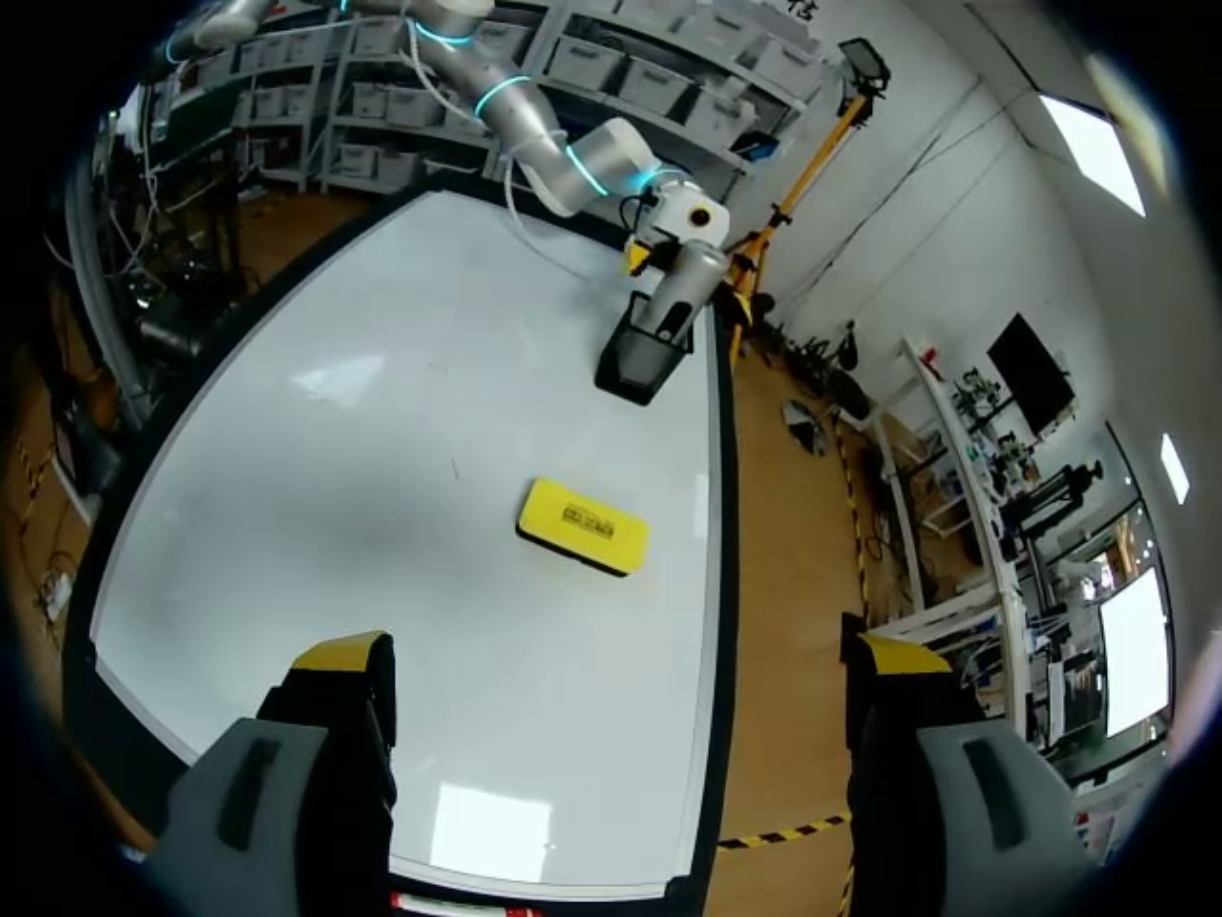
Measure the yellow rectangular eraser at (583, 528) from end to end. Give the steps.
Real span ≈ 10.8 cm
Endpoints: (526, 504), (643, 554)
Span in pixels = √((643 - 526)² + (554 - 504)²) = 127 px
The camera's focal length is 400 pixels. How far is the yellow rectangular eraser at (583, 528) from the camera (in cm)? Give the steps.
Distance from the camera = focal length × real span / span in pixels = 400 × 10.8 / 127 = 34.0 cm
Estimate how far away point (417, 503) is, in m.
0.305
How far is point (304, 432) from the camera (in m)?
0.283
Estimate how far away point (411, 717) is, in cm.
21.8
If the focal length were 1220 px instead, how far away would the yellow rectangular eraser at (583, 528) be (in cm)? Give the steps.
Distance from the camera = focal length × real span / span in pixels = 1220 × 10.8 / 127 = 103.7 cm
